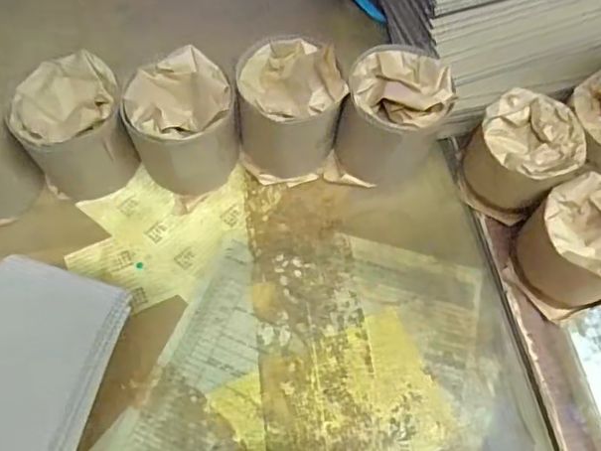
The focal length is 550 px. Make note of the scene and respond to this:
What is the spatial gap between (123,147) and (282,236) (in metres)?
0.169

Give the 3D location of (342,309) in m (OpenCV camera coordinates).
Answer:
(0.038, 0.076, 0.503)

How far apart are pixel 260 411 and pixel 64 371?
6.44 inches

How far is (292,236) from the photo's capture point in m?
0.531

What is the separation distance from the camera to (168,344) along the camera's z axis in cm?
48.4

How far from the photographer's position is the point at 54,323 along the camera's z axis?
385 millimetres

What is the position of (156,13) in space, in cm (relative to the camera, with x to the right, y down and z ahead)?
(-16.8, -24.7, 64.3)

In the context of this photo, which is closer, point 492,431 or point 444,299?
point 492,431

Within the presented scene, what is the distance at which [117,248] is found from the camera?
20.52 inches

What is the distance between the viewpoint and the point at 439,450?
1.493ft

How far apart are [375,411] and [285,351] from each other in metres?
0.091

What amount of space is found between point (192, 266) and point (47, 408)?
0.182 meters

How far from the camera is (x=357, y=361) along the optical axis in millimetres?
482

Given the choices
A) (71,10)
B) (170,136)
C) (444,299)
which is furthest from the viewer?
(71,10)

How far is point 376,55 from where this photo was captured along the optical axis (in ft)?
1.703

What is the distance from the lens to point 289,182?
55.9 centimetres

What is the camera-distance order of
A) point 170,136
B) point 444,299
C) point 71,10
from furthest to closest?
point 71,10, point 444,299, point 170,136

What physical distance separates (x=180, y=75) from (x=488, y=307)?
13.85 inches

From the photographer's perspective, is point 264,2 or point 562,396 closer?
point 562,396

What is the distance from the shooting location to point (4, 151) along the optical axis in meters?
0.476

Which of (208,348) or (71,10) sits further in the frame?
(71,10)

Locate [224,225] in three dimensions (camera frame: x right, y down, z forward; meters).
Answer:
(-0.074, 0.000, 0.533)

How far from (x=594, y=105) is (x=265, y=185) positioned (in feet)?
1.067
